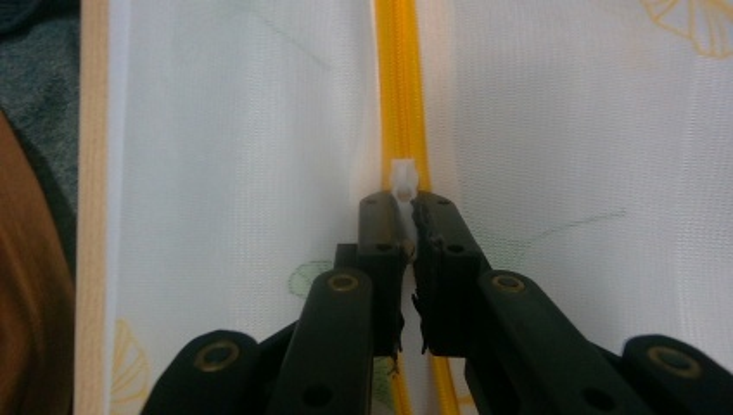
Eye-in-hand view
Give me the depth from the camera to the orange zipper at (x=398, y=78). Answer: I'd estimate 107mm.
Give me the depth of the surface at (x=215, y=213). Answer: I'd estimate 104mm.
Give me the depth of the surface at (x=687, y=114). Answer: I'd estimate 128mm.
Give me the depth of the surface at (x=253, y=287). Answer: I'd estimate 105mm.
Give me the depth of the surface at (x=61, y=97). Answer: I'd estimate 189mm.
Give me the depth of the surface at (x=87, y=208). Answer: I'd estimate 125mm.
